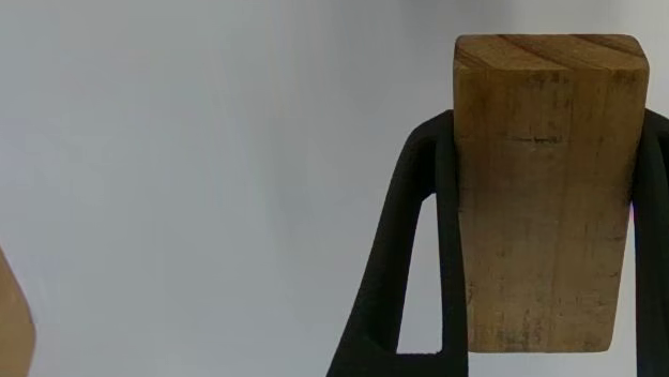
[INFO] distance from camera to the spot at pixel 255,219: 12.9 inches
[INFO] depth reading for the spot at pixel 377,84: 11.9 inches
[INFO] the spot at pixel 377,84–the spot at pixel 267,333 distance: 5.4 inches
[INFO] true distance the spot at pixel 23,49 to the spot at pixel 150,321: 5.5 inches
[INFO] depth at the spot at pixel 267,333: 13.8 inches
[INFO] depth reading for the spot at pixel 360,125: 12.2 inches
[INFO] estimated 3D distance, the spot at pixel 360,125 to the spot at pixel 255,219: 2.6 inches
